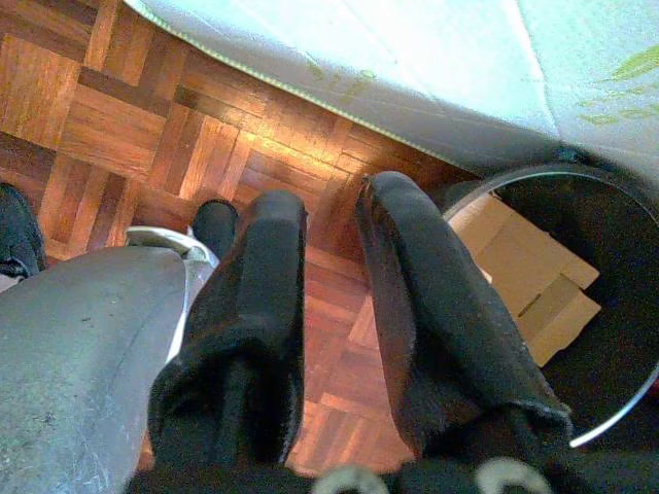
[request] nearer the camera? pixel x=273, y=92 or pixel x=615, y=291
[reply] pixel x=615, y=291
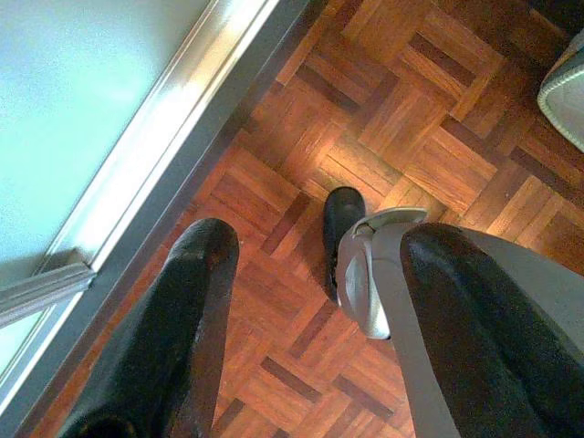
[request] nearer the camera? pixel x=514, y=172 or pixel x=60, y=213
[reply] pixel x=60, y=213
